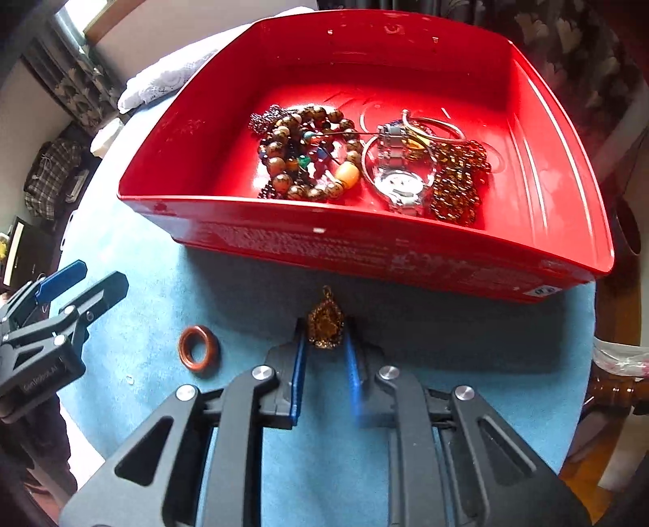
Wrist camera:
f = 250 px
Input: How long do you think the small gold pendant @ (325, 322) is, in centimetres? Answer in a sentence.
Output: Physically, the small gold pendant @ (325, 322) is about 3.3 cm in length.
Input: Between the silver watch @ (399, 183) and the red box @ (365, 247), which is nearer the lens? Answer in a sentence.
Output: Between the red box @ (365, 247) and the silver watch @ (399, 183), the one more in the foreground is the red box.
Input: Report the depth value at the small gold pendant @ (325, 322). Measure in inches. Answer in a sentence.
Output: Relative to the camera, the small gold pendant @ (325, 322) sits at a depth of 4.9 in.
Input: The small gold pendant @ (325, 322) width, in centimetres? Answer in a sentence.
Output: The real-world width of the small gold pendant @ (325, 322) is close to 1.9 cm.
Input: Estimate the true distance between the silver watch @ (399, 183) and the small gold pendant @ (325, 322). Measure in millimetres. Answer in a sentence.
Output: The distance of the silver watch @ (399, 183) from the small gold pendant @ (325, 322) is about 89 mm.
